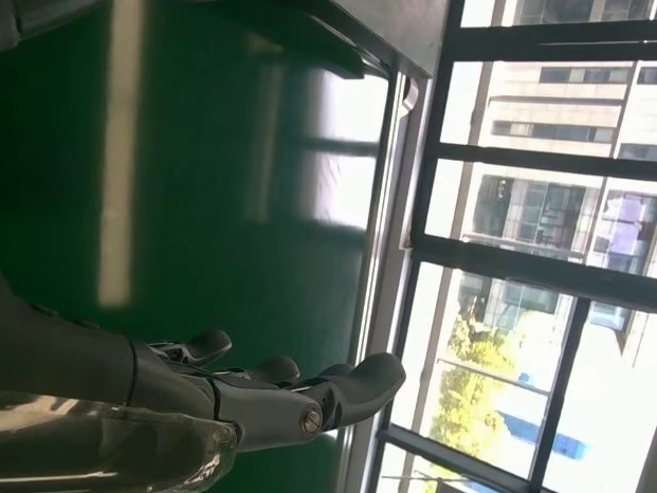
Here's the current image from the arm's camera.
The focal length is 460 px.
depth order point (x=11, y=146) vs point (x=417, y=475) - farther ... Point (x=417, y=475)
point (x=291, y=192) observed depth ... 522 millimeters
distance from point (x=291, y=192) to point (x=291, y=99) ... 101 millimeters
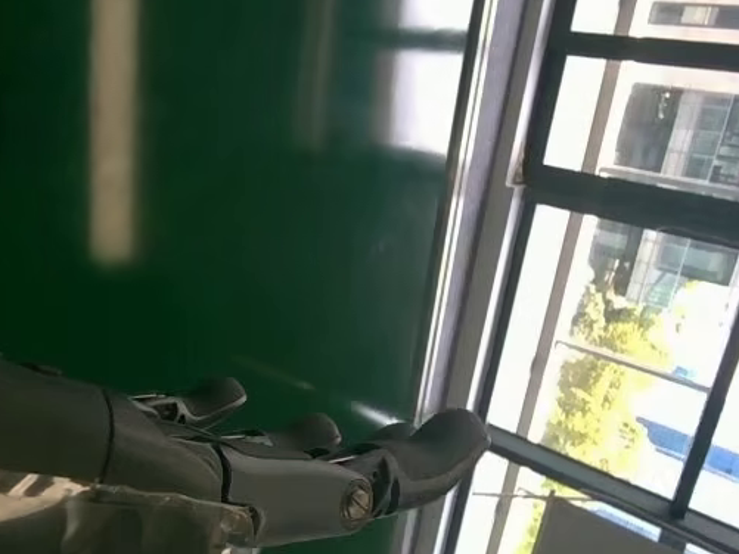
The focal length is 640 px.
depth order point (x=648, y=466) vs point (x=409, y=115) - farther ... Point (x=648, y=466)
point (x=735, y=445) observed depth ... 2513 millimeters
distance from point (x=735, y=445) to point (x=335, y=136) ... 2529 millimeters
